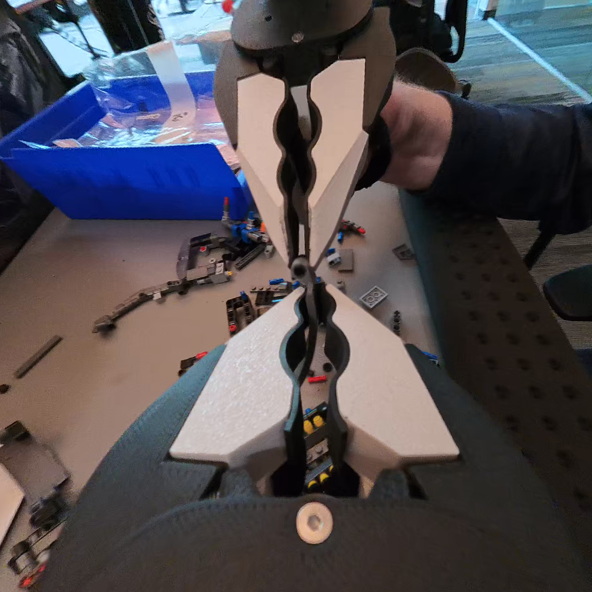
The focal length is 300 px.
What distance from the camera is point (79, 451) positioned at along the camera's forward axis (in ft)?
0.787

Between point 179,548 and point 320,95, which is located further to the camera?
point 320,95

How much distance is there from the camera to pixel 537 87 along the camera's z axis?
2.091 m

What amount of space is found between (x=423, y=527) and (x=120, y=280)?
1.285 feet

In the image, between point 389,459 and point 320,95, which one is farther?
point 320,95

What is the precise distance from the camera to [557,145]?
262mm

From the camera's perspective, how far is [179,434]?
6.7 cm

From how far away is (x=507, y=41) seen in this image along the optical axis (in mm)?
2700

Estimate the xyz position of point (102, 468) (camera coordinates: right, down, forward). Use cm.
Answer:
(-4.0, 3.6, 6.1)

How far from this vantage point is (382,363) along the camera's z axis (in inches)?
3.31

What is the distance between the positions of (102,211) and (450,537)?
0.505m

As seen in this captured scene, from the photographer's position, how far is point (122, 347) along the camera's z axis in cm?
30.0

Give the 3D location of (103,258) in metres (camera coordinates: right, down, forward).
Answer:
(-0.238, -0.043, 0.393)

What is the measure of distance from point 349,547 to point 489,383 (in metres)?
0.208

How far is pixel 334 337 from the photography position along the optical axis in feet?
0.325

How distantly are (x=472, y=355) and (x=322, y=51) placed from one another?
215 mm

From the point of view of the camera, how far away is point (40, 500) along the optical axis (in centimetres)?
20.7

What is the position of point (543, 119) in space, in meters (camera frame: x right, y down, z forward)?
(0.223, -0.156, 0.263)

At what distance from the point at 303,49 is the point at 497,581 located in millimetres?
199

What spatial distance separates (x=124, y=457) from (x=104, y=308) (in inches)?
12.72
